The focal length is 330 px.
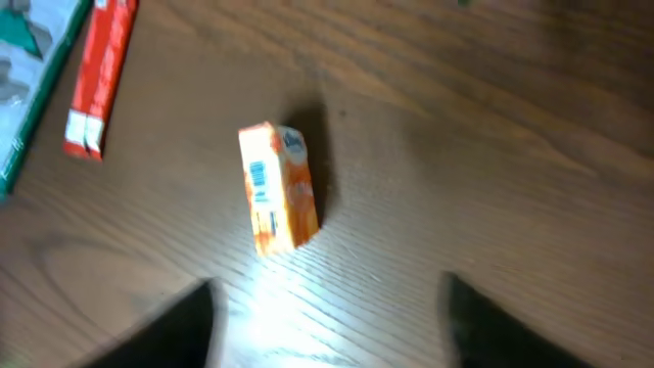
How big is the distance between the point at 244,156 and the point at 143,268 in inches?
6.05

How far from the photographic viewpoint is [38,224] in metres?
0.285

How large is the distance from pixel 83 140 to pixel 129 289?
12.6 centimetres

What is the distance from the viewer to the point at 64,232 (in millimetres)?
280

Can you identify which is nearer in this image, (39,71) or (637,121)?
(637,121)

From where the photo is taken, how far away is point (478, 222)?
216mm

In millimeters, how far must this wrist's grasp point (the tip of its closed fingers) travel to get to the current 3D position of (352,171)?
144

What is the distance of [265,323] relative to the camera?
248 mm

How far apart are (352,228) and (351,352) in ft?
0.293

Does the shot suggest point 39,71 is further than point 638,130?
Yes

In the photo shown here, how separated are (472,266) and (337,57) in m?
0.167

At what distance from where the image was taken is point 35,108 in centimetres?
27.0

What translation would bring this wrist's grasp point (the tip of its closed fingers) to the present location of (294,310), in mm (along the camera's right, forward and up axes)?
(-21, 148, -59)

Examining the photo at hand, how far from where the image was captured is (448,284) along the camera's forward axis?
0.221 metres

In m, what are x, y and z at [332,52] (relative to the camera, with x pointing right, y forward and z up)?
(0.006, 0.230, 0.090)

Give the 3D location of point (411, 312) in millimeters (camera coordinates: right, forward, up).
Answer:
(60, 227, -89)

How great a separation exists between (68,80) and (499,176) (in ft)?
1.112

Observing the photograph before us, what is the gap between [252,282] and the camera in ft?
0.815

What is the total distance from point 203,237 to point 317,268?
91 millimetres

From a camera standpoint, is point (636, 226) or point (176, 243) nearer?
point (636, 226)

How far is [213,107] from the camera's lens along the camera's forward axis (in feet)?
0.815

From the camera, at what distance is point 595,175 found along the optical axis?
20.2cm

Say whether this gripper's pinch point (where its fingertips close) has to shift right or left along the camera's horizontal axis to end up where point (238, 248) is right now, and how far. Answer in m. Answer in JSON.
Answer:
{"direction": "left", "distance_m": 0.064}

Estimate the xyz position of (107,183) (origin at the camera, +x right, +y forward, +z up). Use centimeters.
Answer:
(-17.7, 26.9, -0.1)

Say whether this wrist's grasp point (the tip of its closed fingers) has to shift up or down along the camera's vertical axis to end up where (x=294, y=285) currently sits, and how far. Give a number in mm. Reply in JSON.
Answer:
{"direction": "down", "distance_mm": 40}
